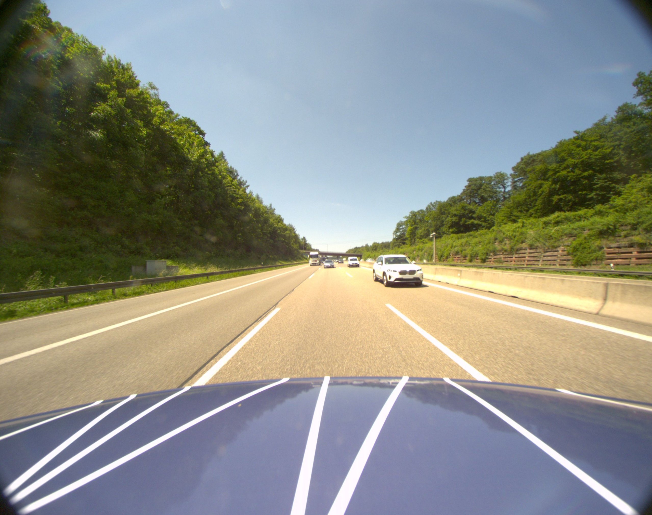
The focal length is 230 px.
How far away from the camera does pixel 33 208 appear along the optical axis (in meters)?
14.4

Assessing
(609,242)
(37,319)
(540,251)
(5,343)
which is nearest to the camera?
(5,343)

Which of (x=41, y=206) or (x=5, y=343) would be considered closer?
(x=5, y=343)

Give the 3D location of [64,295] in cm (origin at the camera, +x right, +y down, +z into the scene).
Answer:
(-976, 143, 870)

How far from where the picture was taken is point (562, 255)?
2935 cm

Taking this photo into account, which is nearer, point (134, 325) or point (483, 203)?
point (134, 325)

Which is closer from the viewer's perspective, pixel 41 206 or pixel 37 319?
pixel 37 319

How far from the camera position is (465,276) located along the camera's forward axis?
36.6 feet

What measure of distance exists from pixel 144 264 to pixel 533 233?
47409 mm

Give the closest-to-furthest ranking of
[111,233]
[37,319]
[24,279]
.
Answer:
[37,319], [24,279], [111,233]

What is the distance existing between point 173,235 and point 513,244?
160 feet

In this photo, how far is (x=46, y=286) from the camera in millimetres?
10247

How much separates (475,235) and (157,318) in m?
56.1

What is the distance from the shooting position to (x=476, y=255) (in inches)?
1835

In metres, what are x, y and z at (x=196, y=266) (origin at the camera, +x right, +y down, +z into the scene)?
(-12.51, 0.86, 22.53)

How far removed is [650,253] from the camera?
21245 millimetres

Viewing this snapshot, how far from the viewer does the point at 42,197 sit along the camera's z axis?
1632 centimetres

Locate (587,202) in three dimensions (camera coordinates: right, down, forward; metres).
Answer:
(49.83, -10.48, 43.97)

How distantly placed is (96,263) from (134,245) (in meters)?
6.94

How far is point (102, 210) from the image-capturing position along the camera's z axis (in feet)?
62.0

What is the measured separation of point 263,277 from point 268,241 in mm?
45144

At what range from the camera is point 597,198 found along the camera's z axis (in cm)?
4358

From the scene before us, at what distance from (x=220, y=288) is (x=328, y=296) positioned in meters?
8.31
